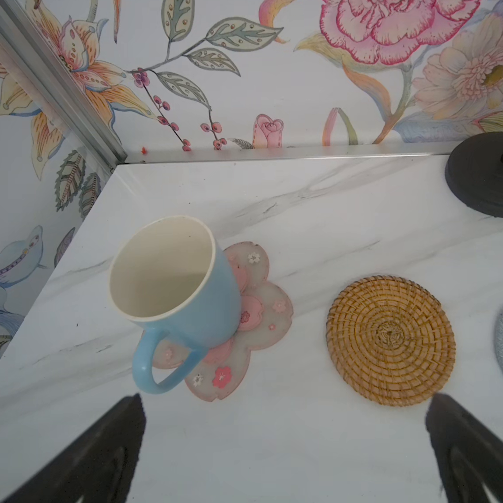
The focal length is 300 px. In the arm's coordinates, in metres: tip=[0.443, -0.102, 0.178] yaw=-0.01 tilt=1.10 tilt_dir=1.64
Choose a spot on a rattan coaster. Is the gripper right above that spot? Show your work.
Rattan coaster: pixel (389, 331)
Where the gripper would land: (318, 450)
Offset right in the image ≈ 0.068 m
Offset up in the image ≈ 0.081 m
Image right, in the arm's axes = (cos(yaw), sin(yaw)) = (cos(-0.01), sin(-0.01)) = (1.000, -0.010)
Image up, in the arm's axes = (-sin(yaw), cos(yaw)) = (0.010, 1.000)
Move = offset right * image right + offset up * image up = 0.068 * (1.000, -0.010) + 0.081 * (0.010, 1.000) = (0.069, 0.080) m
New position = tip + move = (0.443, -0.102) + (0.069, 0.080) = (0.512, -0.022) m
Distance to move = sqrt(0.069^2 + 0.080^2) = 0.106 m
Lined up (within 0.02 m)? 0.106 >= 0.02, so no
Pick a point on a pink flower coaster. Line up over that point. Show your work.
Pink flower coaster: pixel (215, 377)
Where the gripper would land: (318, 450)
Offset right in the image ≈ -0.090 m
Offset up in the image ≈ 0.053 m
Image right, in the arm's axes = (cos(yaw), sin(yaw)) = (cos(-0.01), sin(-0.01)) = (1.000, -0.010)
Image up, in the arm's axes = (-sin(yaw), cos(yaw)) = (0.010, 1.000)
Move = offset right * image right + offset up * image up = -0.090 * (1.000, -0.010) + 0.053 * (0.010, 1.000) = (-0.089, 0.054) m
New position = tip + move = (0.443, -0.102) + (-0.089, 0.054) = (0.354, -0.048) m
Distance to move = sqrt((-0.089)^2 + 0.054^2) = 0.104 m
Lined up before the move (within 0.02 m)? 0.104 >= 0.02, so no
